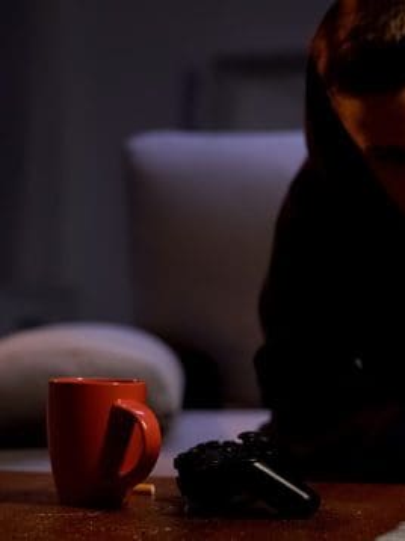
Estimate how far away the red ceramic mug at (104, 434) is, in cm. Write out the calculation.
Opposite edges: (103, 378), (103, 507)
Actual size: about 10.2 cm
Size in pixels = 507 - 378 = 129 px
Focal length: about 2460 px
Distance = focal length * actual size / size in pixels = 2460 * 10.2 / 129 = 194.5 cm
